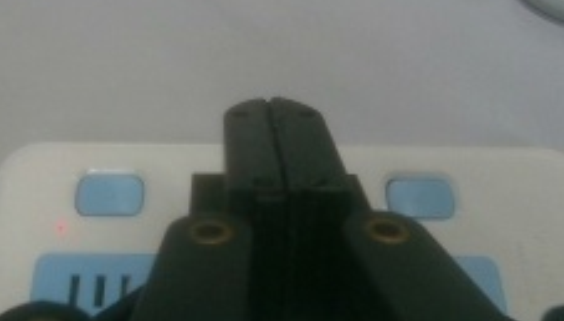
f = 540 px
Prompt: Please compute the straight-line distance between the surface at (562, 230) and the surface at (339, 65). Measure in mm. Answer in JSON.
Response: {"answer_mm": 88}

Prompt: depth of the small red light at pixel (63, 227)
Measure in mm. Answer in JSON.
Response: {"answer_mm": 138}

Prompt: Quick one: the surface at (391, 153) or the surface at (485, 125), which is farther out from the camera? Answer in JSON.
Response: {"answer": "surface at (485, 125)"}

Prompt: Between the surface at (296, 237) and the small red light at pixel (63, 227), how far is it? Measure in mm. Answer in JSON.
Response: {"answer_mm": 82}

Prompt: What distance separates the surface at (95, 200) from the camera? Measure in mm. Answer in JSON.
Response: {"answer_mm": 142}

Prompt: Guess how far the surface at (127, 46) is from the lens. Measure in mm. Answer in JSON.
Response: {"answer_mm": 193}

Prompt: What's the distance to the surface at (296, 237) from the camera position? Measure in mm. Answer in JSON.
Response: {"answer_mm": 82}

